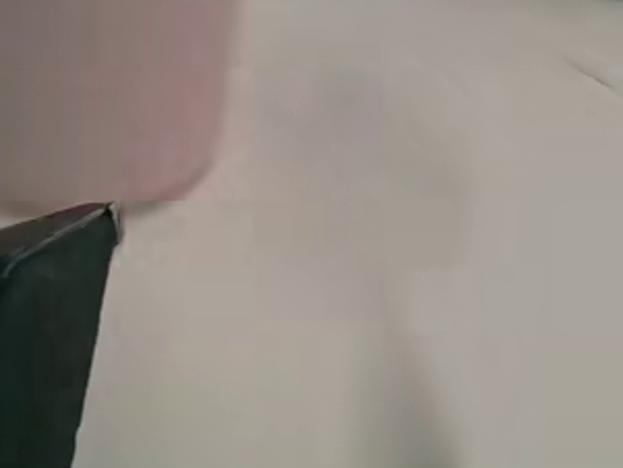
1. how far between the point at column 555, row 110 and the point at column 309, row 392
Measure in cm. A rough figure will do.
16cm
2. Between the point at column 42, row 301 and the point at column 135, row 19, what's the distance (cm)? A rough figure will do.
11cm
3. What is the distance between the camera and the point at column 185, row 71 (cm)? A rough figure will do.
19cm
